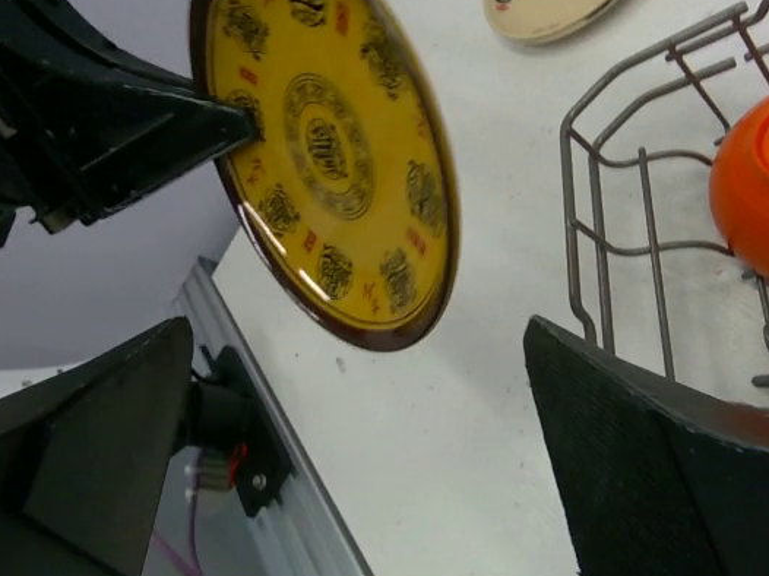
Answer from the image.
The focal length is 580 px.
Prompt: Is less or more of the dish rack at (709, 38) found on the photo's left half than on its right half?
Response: less

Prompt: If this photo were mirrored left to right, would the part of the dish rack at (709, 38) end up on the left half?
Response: yes

